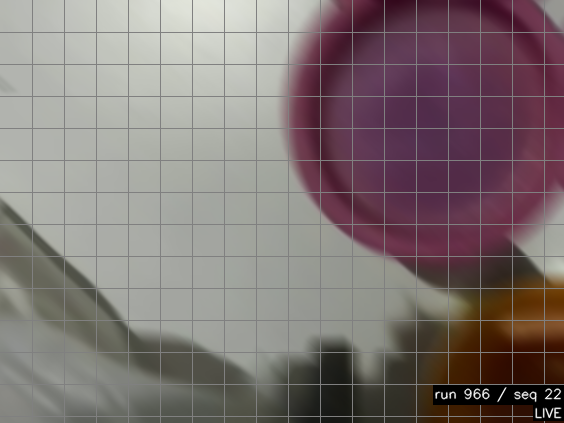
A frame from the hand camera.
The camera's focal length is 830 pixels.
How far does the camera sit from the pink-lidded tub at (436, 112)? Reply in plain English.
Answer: 14.4 centimetres.
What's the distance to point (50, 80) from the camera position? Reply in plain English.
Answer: Close to 20.8 centimetres.
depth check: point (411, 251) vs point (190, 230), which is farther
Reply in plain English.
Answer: Point (190, 230), by depth.
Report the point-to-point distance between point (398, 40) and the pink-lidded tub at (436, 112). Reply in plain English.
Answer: Around 1.4 centimetres, point to point.
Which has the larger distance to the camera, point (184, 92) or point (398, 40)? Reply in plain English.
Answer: It's point (184, 92).
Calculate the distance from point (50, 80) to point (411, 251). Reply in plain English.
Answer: Around 10.6 centimetres.
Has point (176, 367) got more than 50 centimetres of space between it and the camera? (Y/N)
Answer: N
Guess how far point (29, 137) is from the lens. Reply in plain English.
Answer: I'd estimate 20.9 centimetres.
